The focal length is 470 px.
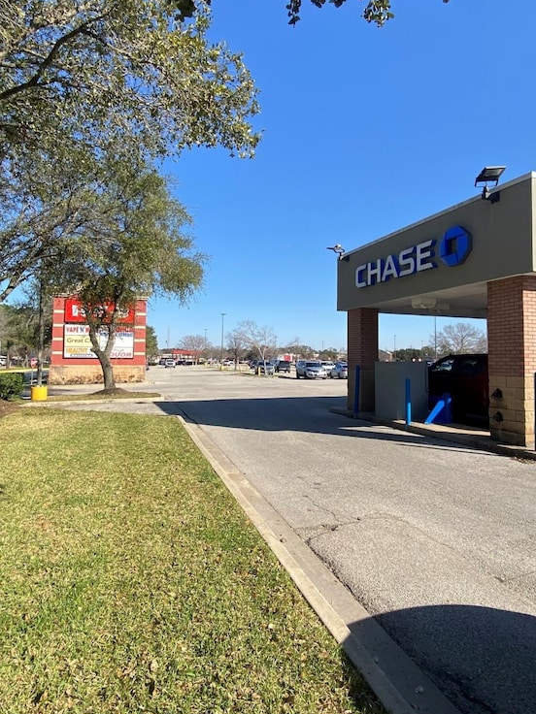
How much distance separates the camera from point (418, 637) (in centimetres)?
304

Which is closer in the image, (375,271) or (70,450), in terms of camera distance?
(70,450)

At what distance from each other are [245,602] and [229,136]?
5096 mm

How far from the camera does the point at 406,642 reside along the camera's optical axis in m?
2.98

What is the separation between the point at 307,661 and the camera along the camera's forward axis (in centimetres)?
266

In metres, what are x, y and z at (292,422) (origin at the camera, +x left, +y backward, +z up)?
(-0.67, -12.95, -1.78)

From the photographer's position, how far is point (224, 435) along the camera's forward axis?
1103 centimetres

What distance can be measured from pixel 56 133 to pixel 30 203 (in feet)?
17.4

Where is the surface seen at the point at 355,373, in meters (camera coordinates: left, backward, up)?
(-2.60, -14.08, -0.50)

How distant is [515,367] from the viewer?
8798 millimetres

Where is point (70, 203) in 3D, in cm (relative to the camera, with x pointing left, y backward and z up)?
(458, -1072, 356)

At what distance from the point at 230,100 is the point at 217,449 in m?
6.17

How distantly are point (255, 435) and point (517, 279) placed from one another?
621 cm

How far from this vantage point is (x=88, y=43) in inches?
203

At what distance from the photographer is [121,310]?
2139cm

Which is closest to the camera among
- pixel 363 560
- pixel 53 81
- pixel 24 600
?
pixel 24 600

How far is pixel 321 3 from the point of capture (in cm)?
325

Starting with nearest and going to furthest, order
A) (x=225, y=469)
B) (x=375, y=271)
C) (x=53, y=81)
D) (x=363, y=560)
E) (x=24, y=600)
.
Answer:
(x=24, y=600) → (x=363, y=560) → (x=53, y=81) → (x=225, y=469) → (x=375, y=271)

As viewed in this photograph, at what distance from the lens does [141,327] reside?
111 ft

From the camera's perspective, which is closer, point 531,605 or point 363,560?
point 531,605

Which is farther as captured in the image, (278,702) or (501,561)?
(501,561)

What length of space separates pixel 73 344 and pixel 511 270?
1164 inches

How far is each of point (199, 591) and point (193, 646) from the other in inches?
24.9
